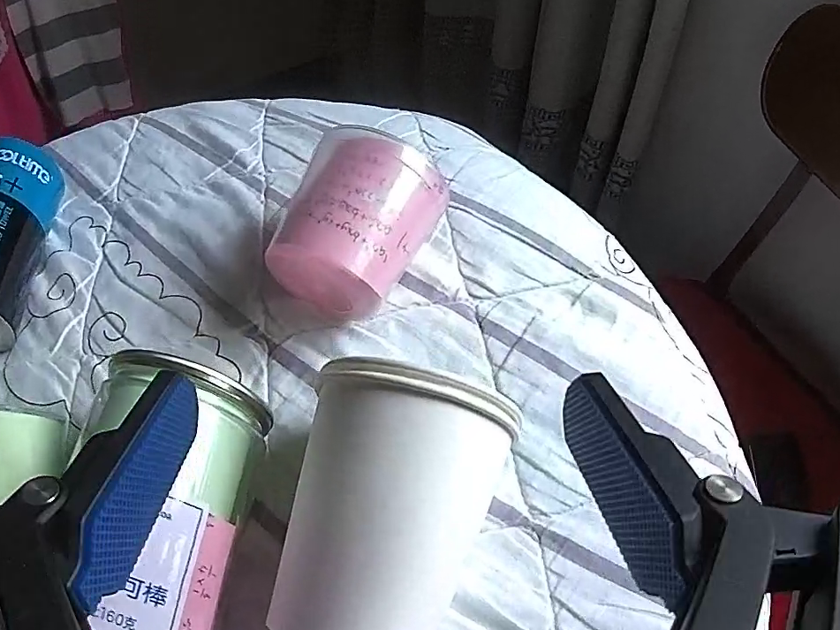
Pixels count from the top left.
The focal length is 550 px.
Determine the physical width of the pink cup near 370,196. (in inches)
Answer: 2.3 inches
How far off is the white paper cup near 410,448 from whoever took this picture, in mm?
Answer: 148 millimeters
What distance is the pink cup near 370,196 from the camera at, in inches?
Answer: 8.9 inches
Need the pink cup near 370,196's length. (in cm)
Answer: 8.2 centimeters
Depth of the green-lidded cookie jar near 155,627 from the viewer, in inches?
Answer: 4.6 inches
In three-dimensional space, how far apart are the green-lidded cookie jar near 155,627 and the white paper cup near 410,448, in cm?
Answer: 9.4 centimeters
